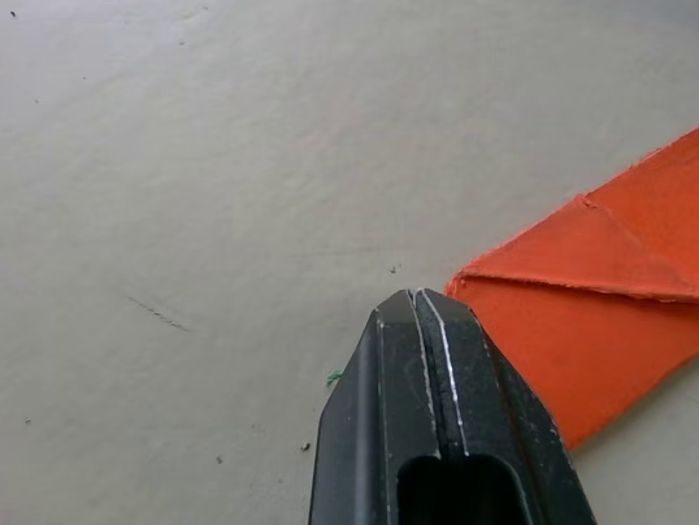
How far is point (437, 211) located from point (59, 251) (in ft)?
0.288

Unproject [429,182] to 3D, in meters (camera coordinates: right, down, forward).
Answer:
(0.019, -0.019, 0.123)

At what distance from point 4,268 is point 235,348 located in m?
0.058

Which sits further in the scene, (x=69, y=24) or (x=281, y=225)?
(x=69, y=24)

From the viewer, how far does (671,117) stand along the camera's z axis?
12.9cm

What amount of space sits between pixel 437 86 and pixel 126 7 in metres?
0.101

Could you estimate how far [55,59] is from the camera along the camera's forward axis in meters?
0.152

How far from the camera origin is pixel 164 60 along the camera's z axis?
15.0 centimetres

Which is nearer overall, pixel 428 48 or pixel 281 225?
pixel 281 225

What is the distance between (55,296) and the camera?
114 millimetres

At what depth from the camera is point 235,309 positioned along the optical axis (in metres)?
0.111

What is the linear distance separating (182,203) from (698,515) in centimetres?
12.5

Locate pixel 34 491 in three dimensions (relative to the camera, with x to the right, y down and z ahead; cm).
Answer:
(-5.8, 4.2, 9.4)

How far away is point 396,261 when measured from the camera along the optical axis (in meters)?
0.114

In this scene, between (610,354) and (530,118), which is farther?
(530,118)

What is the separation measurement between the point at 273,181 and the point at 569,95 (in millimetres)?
81

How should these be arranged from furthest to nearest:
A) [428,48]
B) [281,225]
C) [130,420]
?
[428,48] > [281,225] > [130,420]

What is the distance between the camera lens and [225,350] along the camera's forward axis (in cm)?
10.6

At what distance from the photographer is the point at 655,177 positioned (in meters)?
0.120

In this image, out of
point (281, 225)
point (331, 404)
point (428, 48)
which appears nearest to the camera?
point (331, 404)

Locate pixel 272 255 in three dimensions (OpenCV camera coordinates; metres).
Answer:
(-0.017, -0.002, 0.117)

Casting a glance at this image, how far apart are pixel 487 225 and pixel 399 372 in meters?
0.061

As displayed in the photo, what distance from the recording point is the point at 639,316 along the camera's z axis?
4.02 inches
